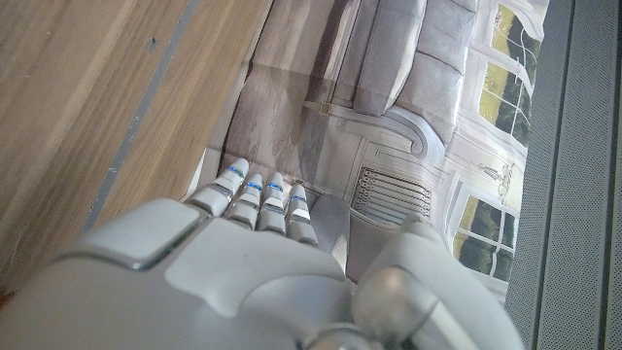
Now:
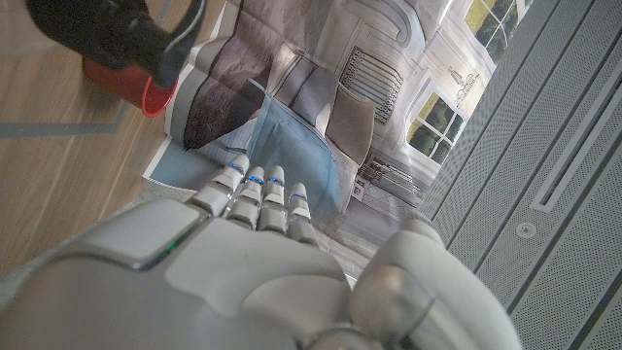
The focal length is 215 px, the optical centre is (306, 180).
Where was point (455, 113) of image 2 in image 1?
[503, 212]
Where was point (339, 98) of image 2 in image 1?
[355, 227]
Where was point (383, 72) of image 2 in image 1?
[405, 190]
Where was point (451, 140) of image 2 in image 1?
[510, 246]
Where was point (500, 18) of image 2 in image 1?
[515, 103]
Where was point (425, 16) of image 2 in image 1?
[436, 120]
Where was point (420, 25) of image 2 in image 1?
[433, 131]
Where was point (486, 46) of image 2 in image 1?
[511, 132]
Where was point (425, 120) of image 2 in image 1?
[469, 230]
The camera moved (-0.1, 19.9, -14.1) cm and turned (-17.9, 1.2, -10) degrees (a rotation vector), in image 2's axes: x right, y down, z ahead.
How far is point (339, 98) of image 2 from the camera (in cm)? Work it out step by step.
Same point in image 1: (355, 227)
Lens distortion: small, but non-square pixels can throw off triangulation
Depth ≈ 69.2 cm
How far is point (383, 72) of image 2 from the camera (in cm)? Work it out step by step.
Same point in image 1: (405, 190)
Lens distortion: small, but non-square pixels can throw off triangulation
Depth ≈ 63.2 cm
